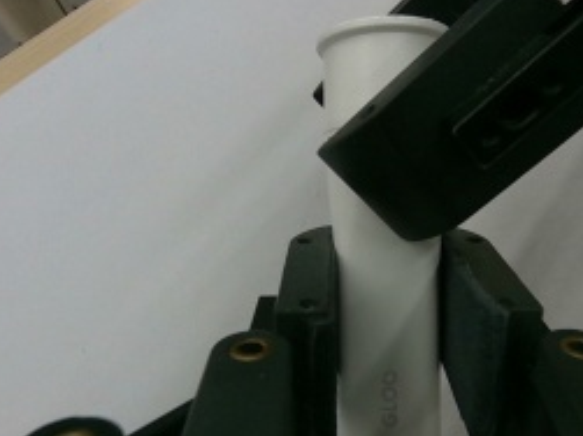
<question>Give me the depth of pixel (400,82). [meters] Use a full sentence.</question>
<answer>The z-distance from the camera to pixel (400,82) is 0.068 meters.</answer>
<question>I'd like the distance from the camera to the white tube near (386,339). [meters] Use a full sentence.</question>
<answer>The picture puts the white tube near (386,339) at a depth of 0.085 meters.</answer>
<question>What is the distance between the camera and pixel (572,242) in meters? Use a full sentence.</question>
<answer>Seen from the camera, pixel (572,242) lies at a depth of 0.179 meters.</answer>
<question>Which is farther away in this picture, pixel (337,96) or pixel (110,163)? Use a full sentence.</question>
<answer>Seen from the camera, of pixel (337,96) and pixel (110,163) the further one is pixel (110,163).</answer>
